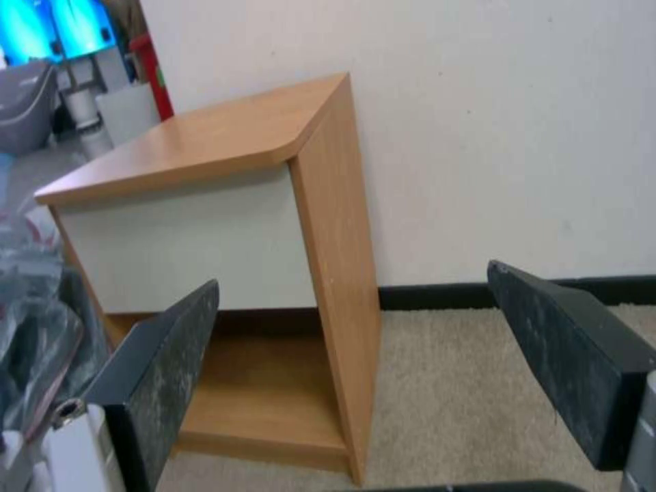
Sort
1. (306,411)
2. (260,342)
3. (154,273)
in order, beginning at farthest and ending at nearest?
(260,342) > (306,411) > (154,273)

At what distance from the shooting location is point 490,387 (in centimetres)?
65.6

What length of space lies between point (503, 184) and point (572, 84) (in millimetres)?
177

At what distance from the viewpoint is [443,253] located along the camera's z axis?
796mm

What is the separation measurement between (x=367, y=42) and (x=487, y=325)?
538 mm

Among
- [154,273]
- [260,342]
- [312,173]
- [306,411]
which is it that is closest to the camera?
[312,173]

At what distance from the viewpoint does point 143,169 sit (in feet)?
1.38

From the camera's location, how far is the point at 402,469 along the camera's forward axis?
0.58m

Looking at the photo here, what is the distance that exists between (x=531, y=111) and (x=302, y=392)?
23.71 inches

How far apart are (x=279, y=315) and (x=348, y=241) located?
1.085 feet

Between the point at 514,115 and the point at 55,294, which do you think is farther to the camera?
the point at 55,294

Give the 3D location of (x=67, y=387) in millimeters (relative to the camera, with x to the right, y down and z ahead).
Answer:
(-672, 270, 846)

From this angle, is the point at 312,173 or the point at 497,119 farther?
the point at 497,119

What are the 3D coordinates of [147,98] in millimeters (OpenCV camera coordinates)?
(-577, -356, 1052)

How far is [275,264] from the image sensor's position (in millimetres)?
440

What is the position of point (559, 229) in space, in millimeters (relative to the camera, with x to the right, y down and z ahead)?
(503, -30, 721)

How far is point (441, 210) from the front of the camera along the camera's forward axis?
0.75 metres

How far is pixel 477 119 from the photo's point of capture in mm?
663

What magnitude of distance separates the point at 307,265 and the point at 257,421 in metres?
0.31

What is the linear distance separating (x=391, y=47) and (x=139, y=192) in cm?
48.3

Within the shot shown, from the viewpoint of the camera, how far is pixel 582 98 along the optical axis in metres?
0.62

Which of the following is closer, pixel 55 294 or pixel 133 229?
pixel 133 229

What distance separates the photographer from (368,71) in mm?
664
